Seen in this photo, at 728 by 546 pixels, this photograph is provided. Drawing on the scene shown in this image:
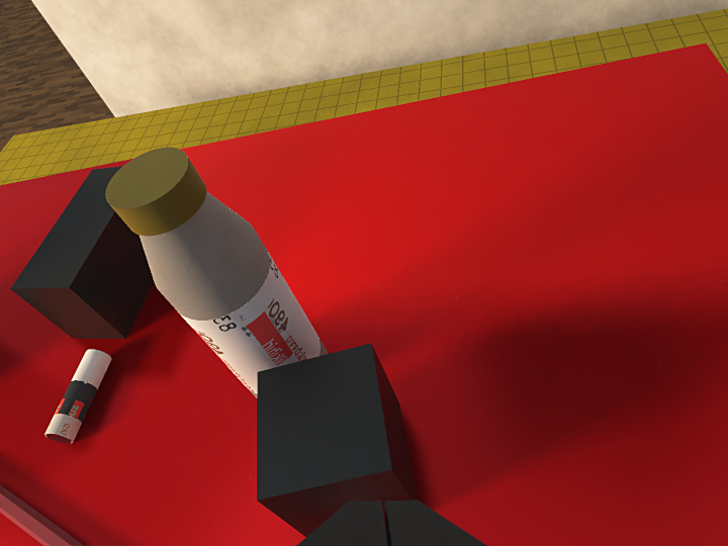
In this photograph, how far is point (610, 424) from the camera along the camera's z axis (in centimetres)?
22.3

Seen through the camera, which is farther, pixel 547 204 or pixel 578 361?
pixel 547 204

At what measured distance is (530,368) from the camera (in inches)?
9.74

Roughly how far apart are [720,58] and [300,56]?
0.413 metres

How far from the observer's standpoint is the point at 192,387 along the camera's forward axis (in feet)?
0.950

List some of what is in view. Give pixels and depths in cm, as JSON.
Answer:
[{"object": "battery", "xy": [78, 396], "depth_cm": 29.0}, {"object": "pencil", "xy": [33, 522], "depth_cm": 25.4}, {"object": "block", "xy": [330, 438], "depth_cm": 19.2}, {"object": "bottle", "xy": [211, 266], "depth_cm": 19.2}]

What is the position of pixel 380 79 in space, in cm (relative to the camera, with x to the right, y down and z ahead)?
(1.3, -15.6, 43.3)

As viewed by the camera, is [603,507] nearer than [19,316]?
Yes

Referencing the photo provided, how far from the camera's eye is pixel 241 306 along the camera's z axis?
0.207m

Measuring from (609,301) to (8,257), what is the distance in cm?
41.8

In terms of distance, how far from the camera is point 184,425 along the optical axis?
276 millimetres

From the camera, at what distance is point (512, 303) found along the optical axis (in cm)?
27.1

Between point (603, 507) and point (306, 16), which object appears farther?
point (306, 16)

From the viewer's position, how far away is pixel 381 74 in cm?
43.8

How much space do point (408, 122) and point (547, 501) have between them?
0.877 ft

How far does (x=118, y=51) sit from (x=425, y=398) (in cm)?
58.4

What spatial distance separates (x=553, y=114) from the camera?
35.3 centimetres

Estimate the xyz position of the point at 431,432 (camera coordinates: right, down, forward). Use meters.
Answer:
(0.030, 0.071, 0.241)
